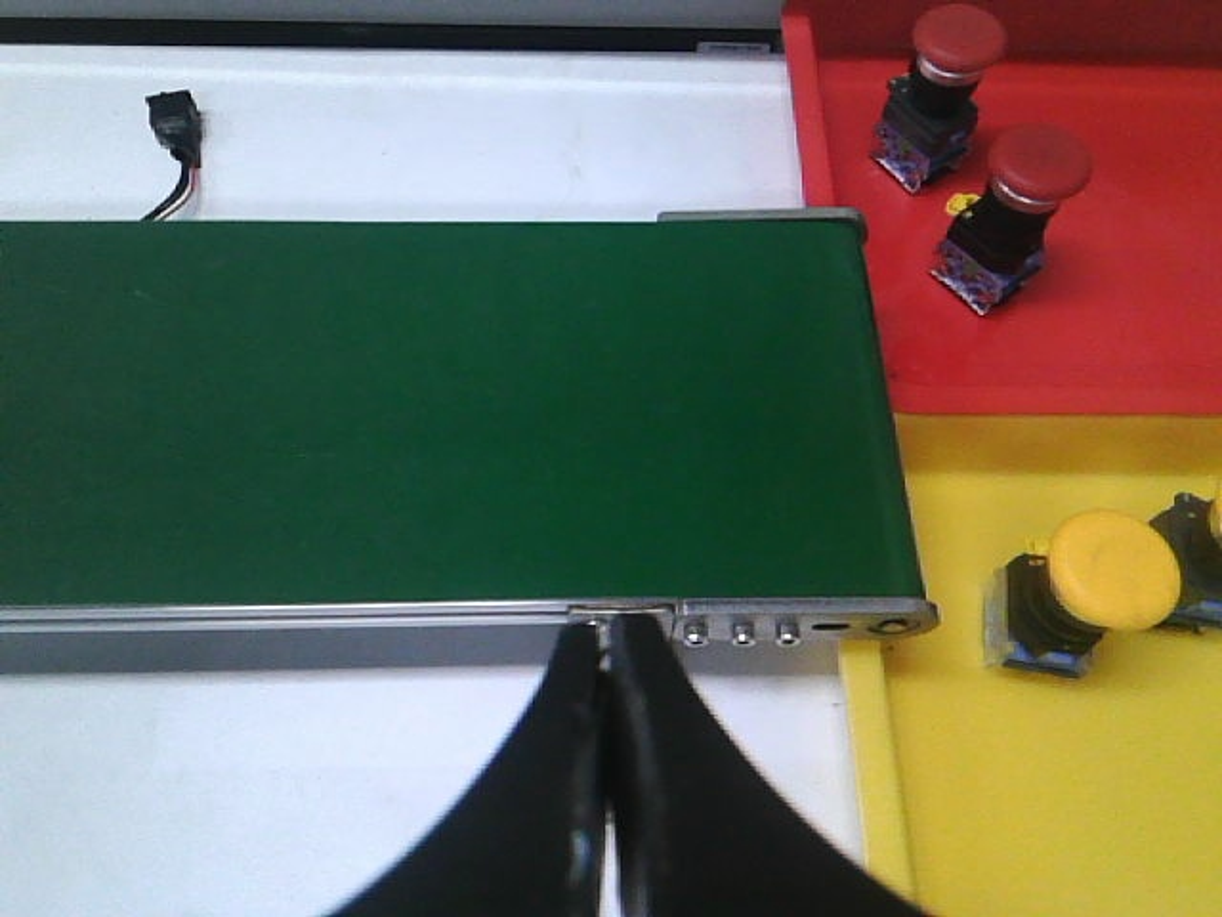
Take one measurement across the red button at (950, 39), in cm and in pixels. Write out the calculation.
True size ≈ 3.6 cm
Edge pixels: (913, 39), (1005, 39)
Size in the image = 1005 - 913 = 92 px
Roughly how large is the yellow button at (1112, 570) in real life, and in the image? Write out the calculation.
True size ≈ 3.7 cm
Edge pixels: (1049, 570), (1179, 570)
Size in the image = 1179 - 1049 = 130 px
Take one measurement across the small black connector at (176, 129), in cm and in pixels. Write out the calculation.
True size ≈ 3.5 cm
Edge pixels: (171, 93), (182, 162)
Size in the image = √((182 - 171)² + (162 - 93)²) = 70 px
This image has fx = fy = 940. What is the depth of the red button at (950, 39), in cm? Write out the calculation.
Depth = focal length · true size / size in the image = 940 · 3.6 / 92 = 36.8 cm
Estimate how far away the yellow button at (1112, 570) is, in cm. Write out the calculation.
Depth = focal length · true size / size in the image = 940 · 3.7 / 130 = 26.8 cm
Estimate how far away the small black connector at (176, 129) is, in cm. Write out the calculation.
Depth = focal length · true size / size in the image = 940 · 3.5 / 70 = 47.0 cm
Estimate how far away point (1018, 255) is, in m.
0.39
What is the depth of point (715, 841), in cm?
6.9
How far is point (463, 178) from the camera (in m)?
0.46
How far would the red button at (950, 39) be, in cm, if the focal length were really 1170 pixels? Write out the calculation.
Depth = focal length · true size / size in the image = 1170 · 3.6 / 92 = 45.8 cm
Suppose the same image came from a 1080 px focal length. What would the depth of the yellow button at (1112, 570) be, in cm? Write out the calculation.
Depth = focal length · true size / size in the image = 1080 · 3.7 / 130 = 30.7 cm
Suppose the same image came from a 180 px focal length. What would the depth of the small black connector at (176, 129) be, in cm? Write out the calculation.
Depth = focal length · true size / size in the image = 180 · 3.5 / 70 = 9.0 cm
